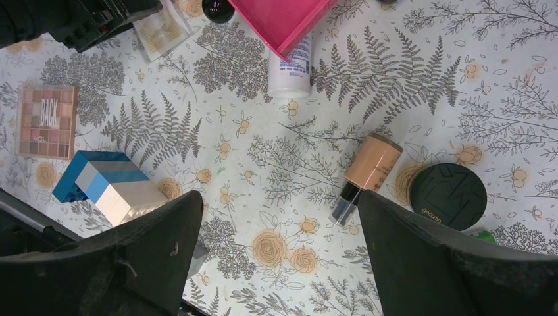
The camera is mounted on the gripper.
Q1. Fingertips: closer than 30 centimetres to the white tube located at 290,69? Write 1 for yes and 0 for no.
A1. 1

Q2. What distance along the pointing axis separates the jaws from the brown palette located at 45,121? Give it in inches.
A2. 8.9

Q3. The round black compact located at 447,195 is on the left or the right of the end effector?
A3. right

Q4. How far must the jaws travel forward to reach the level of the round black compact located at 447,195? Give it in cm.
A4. 5.7

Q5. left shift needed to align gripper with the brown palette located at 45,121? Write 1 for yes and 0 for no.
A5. 1

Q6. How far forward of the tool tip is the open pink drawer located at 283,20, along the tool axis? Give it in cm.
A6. 16.7

